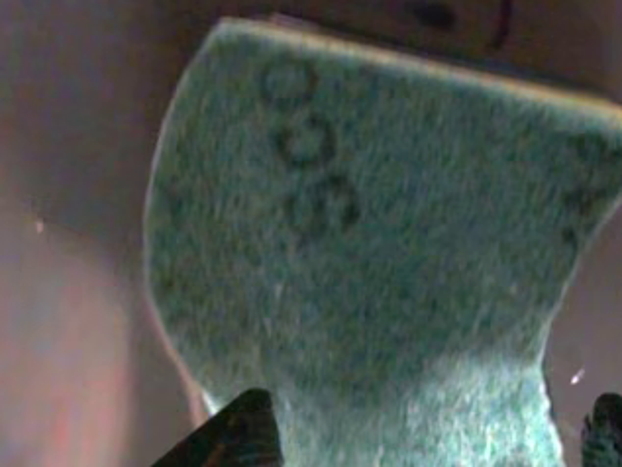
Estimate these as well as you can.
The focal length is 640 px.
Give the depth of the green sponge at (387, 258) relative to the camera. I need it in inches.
Around 3.9in.

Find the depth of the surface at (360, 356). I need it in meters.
Close to 0.104m.

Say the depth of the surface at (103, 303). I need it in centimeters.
It's about 12.7cm away.

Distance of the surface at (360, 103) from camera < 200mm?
yes

